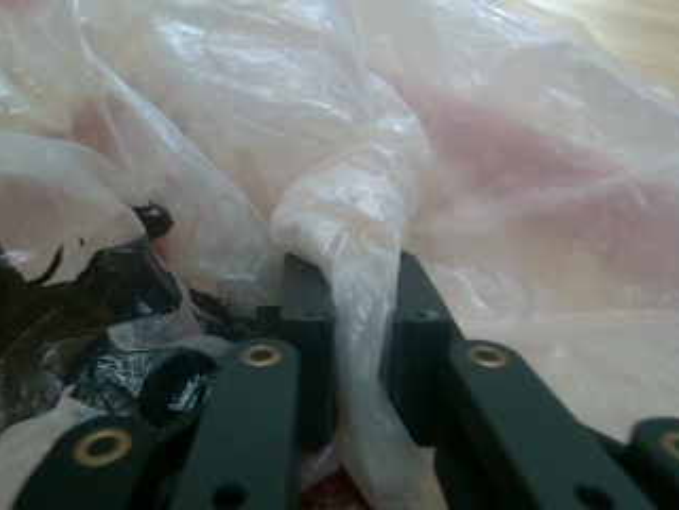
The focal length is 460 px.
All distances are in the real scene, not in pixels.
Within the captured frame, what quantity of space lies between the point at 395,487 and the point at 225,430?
0.04 meters

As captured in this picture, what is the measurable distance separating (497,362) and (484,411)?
13mm

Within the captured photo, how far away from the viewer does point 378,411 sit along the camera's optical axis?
8.1cm

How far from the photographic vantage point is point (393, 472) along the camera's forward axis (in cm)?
8.1

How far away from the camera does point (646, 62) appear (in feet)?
0.60

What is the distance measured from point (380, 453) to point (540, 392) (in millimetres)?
30

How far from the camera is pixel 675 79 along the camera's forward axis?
17.9 centimetres

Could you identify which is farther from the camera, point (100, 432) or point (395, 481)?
point (395, 481)

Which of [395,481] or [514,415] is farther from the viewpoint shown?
[395,481]

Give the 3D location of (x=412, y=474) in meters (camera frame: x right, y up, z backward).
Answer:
(0.013, -0.038, -0.081)

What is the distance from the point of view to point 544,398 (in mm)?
64

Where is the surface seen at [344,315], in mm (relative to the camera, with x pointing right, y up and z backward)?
(1, -11, -82)

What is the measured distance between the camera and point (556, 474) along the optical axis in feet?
0.17

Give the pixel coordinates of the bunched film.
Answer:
(359, 228)

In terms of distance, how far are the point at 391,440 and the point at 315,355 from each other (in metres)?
0.02

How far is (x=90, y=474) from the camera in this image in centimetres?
5.0

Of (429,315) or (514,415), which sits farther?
(429,315)

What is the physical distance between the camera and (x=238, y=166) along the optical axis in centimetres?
13.3
